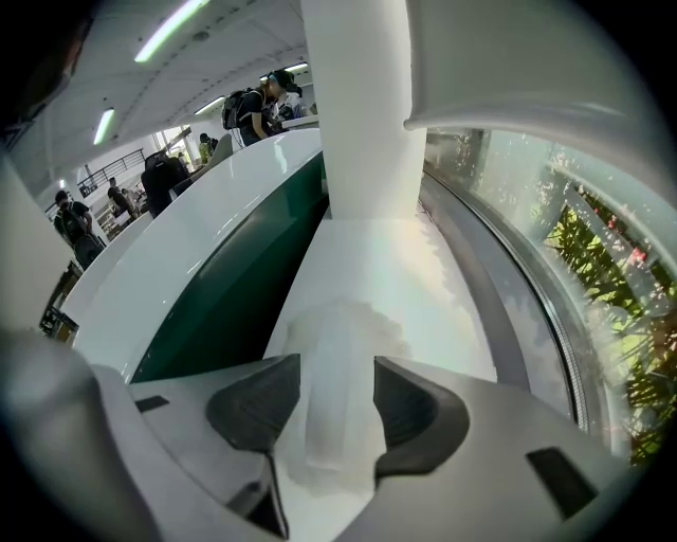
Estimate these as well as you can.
the point at column 355, row 289 z-depth (metres): 0.230
the point at column 317, row 239 distance from viewpoint (metres): 0.328
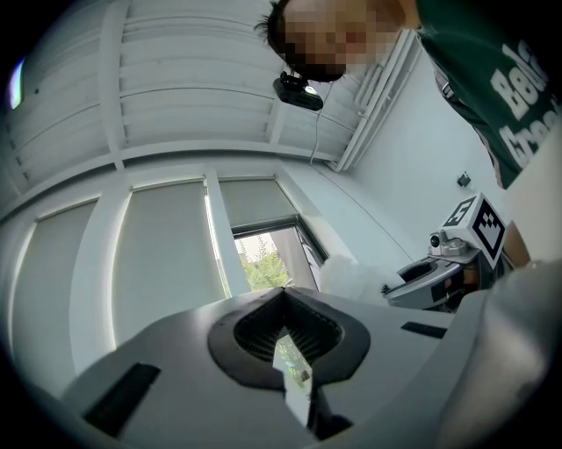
the point at column 287, row 225 z-depth (metres): 1.337
the point at column 242, row 210 distance from viewpoint (metres): 1.172
